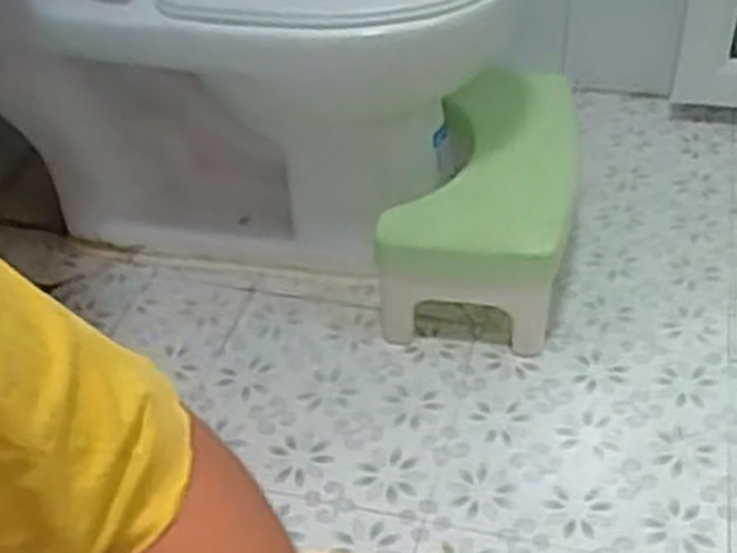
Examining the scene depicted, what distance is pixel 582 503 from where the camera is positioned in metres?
1.05

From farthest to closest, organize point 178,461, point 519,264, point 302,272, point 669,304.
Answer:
point 302,272, point 669,304, point 519,264, point 178,461

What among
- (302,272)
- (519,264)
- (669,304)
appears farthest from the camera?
(302,272)

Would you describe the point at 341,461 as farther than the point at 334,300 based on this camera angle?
No

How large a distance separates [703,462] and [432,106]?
0.49 meters

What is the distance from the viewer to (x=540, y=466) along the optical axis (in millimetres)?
1101

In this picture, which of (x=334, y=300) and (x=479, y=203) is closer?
(x=479, y=203)

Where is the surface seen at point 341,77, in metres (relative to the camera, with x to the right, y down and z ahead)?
(-0.030, -0.221, 1.114)

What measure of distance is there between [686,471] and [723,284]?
1.056 feet

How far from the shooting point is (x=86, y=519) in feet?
0.98

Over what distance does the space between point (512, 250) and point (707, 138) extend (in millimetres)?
598

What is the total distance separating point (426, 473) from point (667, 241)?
1.655 ft

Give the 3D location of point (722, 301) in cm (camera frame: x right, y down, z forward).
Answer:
(45.0, 3.2, 126.5)

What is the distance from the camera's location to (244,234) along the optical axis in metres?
1.46

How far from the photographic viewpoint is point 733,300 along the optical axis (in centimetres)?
126.2

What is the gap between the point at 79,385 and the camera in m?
0.30

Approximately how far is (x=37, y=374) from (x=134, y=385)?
0.126 feet

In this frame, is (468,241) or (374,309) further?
(374,309)

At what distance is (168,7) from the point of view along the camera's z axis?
113.4 cm

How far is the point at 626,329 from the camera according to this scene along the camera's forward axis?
1.25 metres

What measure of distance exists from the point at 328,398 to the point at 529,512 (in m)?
0.30

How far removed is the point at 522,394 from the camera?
3.894 ft

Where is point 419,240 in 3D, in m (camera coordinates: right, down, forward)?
(0.059, -0.042, 1.158)
